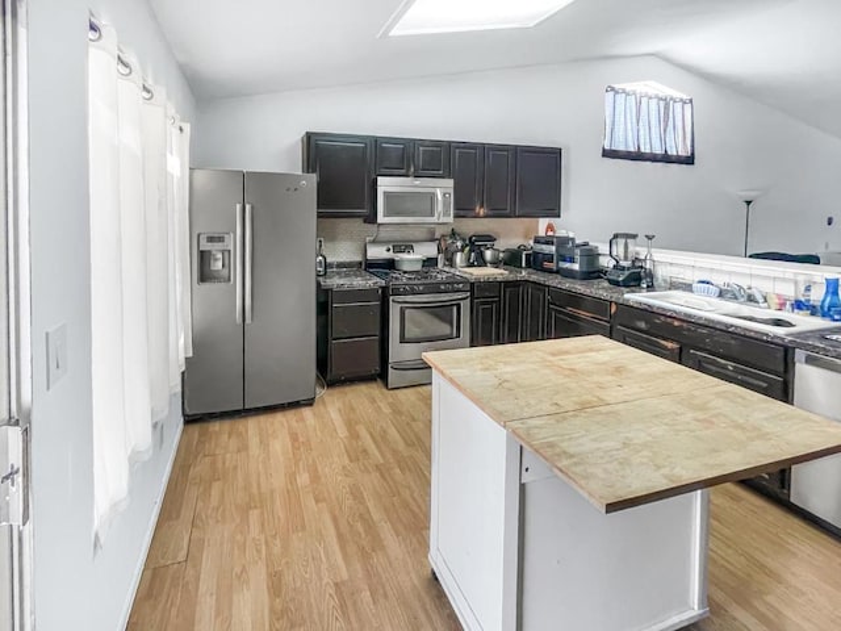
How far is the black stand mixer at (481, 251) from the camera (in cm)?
521.5
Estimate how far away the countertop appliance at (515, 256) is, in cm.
520.3
